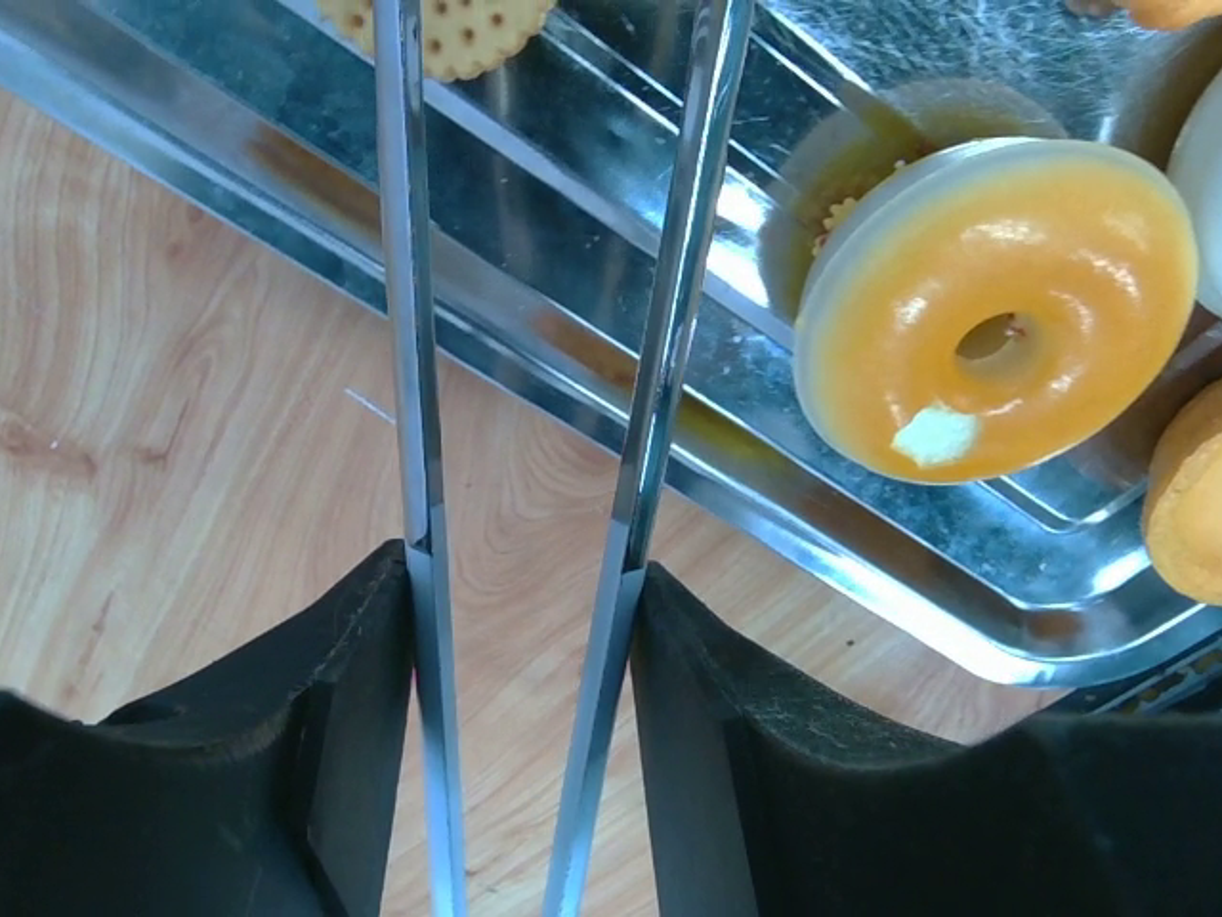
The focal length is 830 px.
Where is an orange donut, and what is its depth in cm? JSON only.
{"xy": [1001, 295], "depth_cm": 14.1}
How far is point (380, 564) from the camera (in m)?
0.131
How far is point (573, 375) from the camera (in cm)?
18.6
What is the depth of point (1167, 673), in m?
0.249
